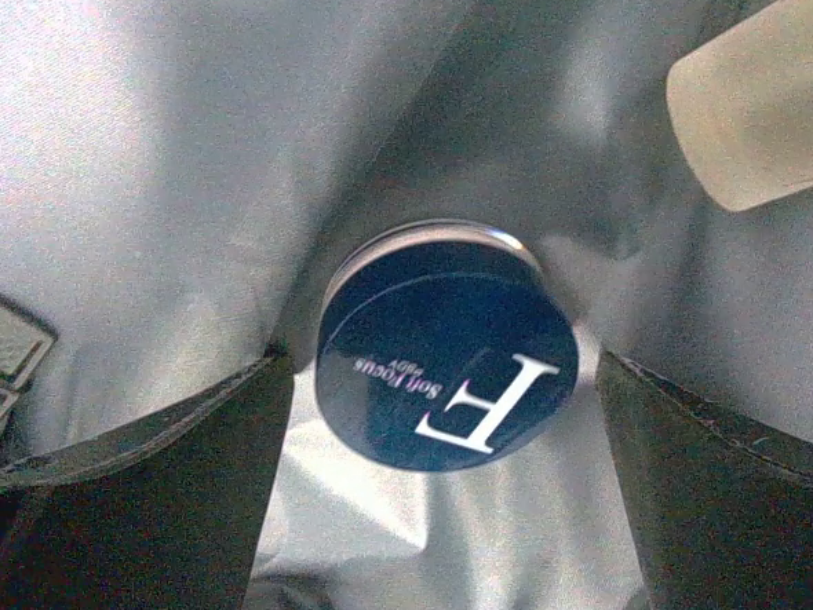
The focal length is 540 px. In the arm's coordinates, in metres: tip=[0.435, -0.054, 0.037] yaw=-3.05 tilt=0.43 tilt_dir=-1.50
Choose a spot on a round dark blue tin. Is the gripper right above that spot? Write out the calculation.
Round dark blue tin: pixel (444, 368)
Spot straight below the gripper: (442, 363)
Offset right in the image ~ 0.000 m
Offset up in the image ~ 0.010 m
Image right, in the arm's axes = (cos(yaw), sin(yaw)) = (cos(-3.05), sin(-3.05)) = (-0.996, -0.091)
Image up, in the arm's axes = (-sin(yaw), cos(yaw)) = (0.091, -0.996)
Move = offset right * image right + offset up * image up = 0.000 * (-0.996, -0.091) + 0.010 * (0.091, -0.996) = (0.001, -0.010) m
Target = tip + move = (0.435, -0.054) + (0.001, -0.010) = (0.436, -0.064) m
Length of the move = sqrt(0.001**2 + (-0.010)**2) = 0.010 m
Lined up (within 0.02 m)? 0.010 < 0.02, so yes
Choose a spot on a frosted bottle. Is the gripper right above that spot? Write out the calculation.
Frosted bottle: pixel (777, 106)
Spot straight below the gripper: (442, 363)
Offset right in the image ~ 0.066 m
Offset up in the image ~ 0.069 m
Image right, in the arm's axes = (cos(yaw), sin(yaw)) = (cos(-3.05), sin(-3.05)) = (-0.996, -0.091)
Image up, in the arm's axes = (-sin(yaw), cos(yaw)) = (0.091, -0.996)
Move = offset right * image right + offset up * image up = 0.066 * (-0.996, -0.091) + 0.069 * (0.091, -0.996) = (-0.059, -0.075) m
Target = tip + move = (0.435, -0.054) + (-0.059, -0.075) = (0.376, -0.129) m
Length of the move = sqrt((-0.059)**2 + (-0.075)**2) = 0.095 m
Lined up (within 0.02 m)? 0.095 >= 0.02, so no
